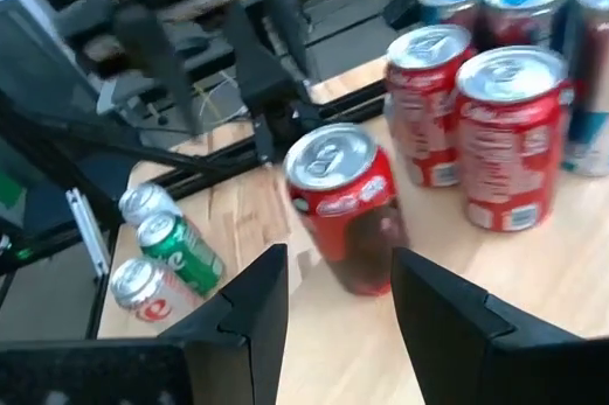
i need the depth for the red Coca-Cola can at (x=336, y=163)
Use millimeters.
About 220 millimeters
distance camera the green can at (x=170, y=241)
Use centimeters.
About 45.8 centimeters
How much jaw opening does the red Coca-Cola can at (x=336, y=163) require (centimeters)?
About 5.9 centimeters
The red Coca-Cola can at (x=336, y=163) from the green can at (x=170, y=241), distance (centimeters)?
About 31.1 centimeters
